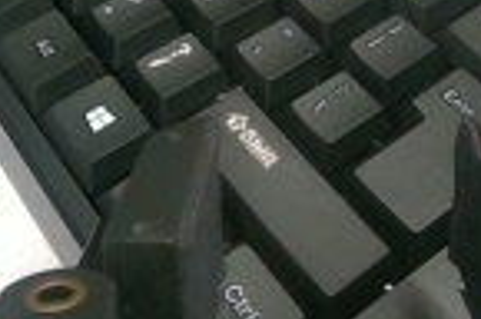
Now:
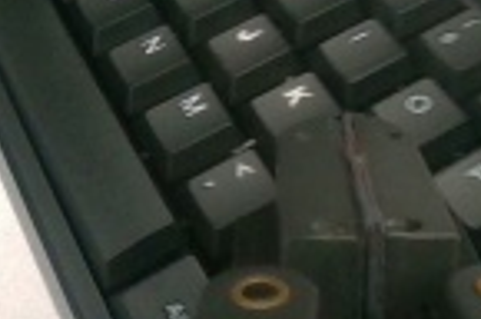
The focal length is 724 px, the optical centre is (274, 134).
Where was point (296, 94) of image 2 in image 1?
out of view
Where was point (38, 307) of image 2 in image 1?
out of view
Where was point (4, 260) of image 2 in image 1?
out of view
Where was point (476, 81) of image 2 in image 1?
out of view
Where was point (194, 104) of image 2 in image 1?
out of view
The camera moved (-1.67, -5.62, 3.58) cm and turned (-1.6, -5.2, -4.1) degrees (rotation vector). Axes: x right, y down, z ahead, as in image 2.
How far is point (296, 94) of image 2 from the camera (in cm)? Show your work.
In image 1: out of view, so can't triangulate
Depth by eye ≈ 14.3 cm
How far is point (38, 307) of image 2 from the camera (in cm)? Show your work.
In image 1: out of view, so can't triangulate
Depth by eye ≈ 14.3 cm
